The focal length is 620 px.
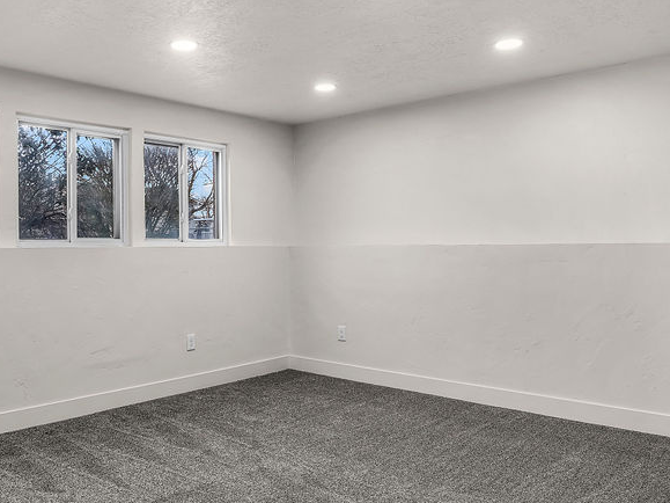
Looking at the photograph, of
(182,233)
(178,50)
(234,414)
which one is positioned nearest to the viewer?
(178,50)

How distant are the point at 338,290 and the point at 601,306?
222 centimetres

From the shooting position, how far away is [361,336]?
5.74 metres

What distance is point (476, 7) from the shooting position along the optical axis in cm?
332

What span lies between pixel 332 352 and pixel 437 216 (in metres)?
1.63

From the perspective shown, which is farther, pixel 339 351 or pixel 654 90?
pixel 339 351

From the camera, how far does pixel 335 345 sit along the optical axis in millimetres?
5938

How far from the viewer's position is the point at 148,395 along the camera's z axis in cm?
480

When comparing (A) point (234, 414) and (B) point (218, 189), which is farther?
(B) point (218, 189)

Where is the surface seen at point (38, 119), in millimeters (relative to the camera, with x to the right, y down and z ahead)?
(-2128, -946, 4255)

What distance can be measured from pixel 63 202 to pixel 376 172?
274cm

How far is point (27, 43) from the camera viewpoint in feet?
11.5

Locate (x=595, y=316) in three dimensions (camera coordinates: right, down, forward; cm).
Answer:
(177, 45, 459)

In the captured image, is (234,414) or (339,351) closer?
(234,414)

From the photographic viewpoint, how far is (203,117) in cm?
543

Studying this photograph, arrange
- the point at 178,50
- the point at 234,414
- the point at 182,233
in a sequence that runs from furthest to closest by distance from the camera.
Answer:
1. the point at 182,233
2. the point at 234,414
3. the point at 178,50

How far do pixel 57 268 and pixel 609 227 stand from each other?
3885mm

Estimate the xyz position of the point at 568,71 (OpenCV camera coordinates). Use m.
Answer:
(1.63, -1.28, 4.69)

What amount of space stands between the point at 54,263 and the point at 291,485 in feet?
7.57

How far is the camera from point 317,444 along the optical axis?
12.7ft

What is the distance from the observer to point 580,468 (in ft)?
11.8

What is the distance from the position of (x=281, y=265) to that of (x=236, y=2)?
3353mm

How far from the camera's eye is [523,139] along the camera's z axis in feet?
16.3
